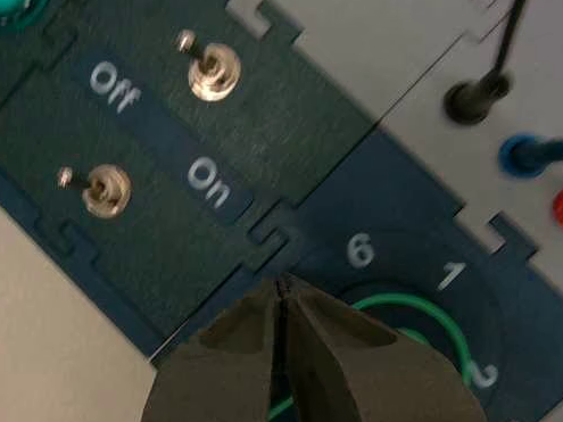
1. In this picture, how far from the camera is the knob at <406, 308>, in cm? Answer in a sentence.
That's 14.7 centimetres.
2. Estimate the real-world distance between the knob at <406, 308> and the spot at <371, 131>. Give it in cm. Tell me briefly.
Estimated: 5.6 centimetres.
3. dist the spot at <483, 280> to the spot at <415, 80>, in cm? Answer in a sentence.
My estimate is 6.5 centimetres.
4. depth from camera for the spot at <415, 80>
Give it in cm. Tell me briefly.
Depth: 15.3 centimetres.
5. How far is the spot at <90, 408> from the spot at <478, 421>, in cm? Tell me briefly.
Estimated: 23.8 centimetres.
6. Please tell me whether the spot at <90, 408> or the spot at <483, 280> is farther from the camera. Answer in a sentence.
The spot at <90, 408> is the farther one.
